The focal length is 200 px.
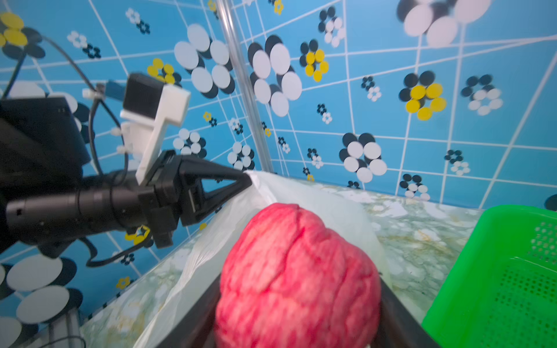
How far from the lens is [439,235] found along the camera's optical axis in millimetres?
454

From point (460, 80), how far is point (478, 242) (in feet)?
1.103

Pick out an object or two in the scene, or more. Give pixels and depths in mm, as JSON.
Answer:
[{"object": "red-pink textured ball", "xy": [298, 277], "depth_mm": 61}]

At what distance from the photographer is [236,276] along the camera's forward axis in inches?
2.60

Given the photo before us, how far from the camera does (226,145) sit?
79.9 cm

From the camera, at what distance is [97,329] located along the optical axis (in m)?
0.437

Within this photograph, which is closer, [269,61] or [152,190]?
[152,190]

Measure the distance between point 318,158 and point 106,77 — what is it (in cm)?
66.9

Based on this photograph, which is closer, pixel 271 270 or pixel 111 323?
pixel 271 270

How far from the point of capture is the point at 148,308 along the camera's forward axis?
17.70 inches

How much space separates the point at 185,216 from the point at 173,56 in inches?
24.05

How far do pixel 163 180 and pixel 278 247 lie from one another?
6.43 inches

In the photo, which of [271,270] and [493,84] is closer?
[271,270]

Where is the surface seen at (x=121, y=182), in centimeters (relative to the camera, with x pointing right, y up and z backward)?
(-17.5, -1.3, -19.6)

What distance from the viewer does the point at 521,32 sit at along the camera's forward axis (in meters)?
0.361

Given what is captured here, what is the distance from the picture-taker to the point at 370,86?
1.831ft

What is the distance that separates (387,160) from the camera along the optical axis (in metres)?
0.615

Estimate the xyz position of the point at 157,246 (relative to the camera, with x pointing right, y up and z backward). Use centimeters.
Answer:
(-13.5, -7.2, -19.2)
